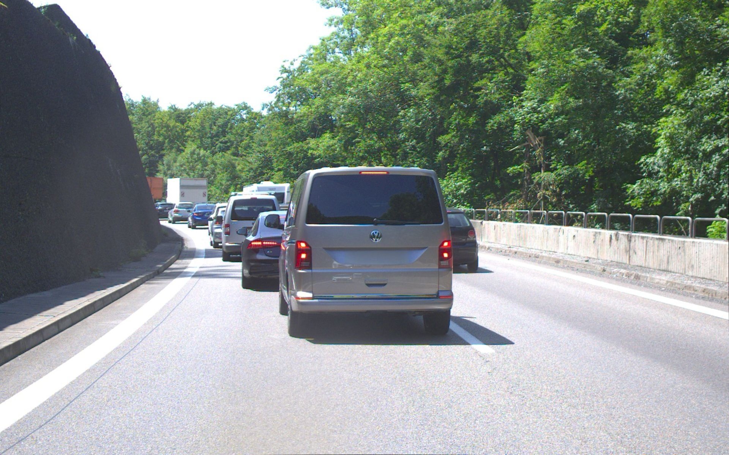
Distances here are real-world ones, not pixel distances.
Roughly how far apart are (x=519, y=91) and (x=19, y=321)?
43.2 m

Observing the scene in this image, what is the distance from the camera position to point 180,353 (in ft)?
44.1

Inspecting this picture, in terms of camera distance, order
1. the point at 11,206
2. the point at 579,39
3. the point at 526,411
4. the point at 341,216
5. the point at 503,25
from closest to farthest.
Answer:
the point at 526,411 < the point at 341,216 < the point at 11,206 < the point at 579,39 < the point at 503,25

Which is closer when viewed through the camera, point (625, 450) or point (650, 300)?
point (625, 450)

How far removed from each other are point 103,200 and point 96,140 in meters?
2.35

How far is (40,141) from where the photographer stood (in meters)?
22.2

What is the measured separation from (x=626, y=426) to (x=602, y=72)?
3832 centimetres

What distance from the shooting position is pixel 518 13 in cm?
5719

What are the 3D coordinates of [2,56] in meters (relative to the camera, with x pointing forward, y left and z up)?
(21.11, 5.84, 2.69)

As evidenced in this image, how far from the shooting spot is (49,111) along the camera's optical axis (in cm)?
2391

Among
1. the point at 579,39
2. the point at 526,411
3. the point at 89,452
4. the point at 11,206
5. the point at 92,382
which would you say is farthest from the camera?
the point at 579,39

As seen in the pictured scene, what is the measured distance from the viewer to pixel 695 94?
3866cm

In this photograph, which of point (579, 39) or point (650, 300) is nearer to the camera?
point (650, 300)

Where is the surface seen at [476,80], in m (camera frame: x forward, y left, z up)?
(63.59, -5.61, 6.90)

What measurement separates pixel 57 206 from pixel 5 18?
3.40 metres

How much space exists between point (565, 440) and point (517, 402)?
1773 millimetres

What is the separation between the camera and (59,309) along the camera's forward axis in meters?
17.0

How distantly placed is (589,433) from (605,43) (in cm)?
3872

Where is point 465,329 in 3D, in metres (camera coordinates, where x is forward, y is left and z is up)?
(15.86, -1.26, -1.29)

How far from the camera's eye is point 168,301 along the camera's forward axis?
805 inches

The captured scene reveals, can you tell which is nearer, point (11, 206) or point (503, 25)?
point (11, 206)

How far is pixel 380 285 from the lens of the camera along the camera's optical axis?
13.9 m

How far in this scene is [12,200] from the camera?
1898 cm
